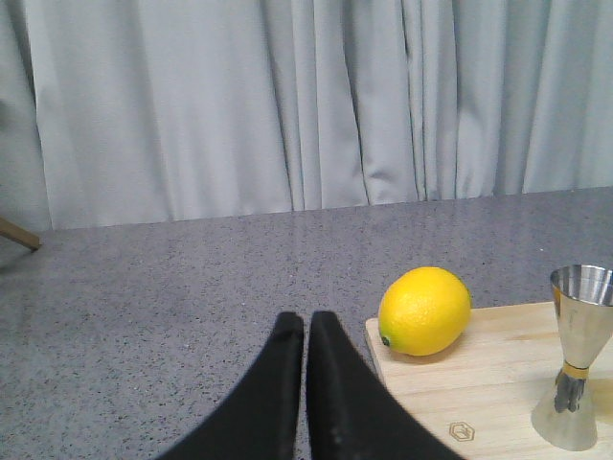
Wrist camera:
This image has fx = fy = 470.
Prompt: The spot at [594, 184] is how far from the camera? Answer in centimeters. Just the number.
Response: 79.9

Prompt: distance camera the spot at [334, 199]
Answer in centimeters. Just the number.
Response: 75.2

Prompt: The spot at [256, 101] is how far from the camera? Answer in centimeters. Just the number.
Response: 68.1

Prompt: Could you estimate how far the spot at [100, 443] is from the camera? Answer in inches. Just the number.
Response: 14.2

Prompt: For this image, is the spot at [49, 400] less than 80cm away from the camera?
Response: Yes.

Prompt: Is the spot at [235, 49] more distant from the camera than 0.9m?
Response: No.

